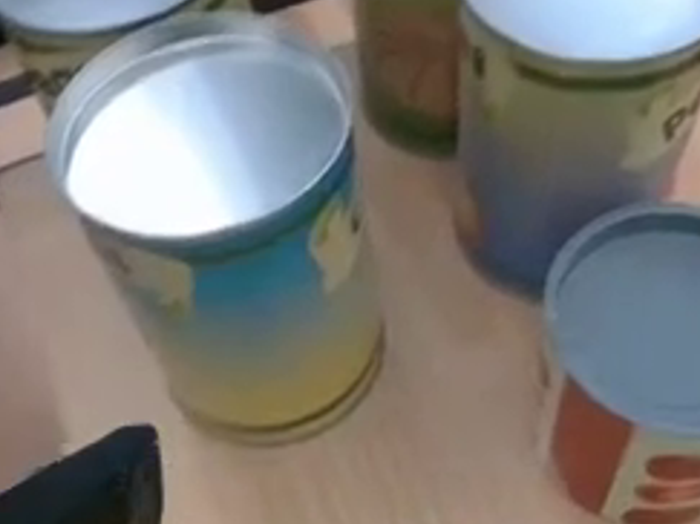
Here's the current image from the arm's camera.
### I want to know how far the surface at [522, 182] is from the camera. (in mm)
246 millimeters

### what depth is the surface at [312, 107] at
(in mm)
212 millimeters

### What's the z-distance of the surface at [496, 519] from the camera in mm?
247 millimeters

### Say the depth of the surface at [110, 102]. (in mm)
218 millimeters

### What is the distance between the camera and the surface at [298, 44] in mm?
224 millimeters

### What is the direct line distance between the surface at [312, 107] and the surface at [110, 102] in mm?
47 millimeters

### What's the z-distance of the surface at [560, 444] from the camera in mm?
234 millimeters

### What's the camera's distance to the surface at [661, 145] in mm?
232 millimeters

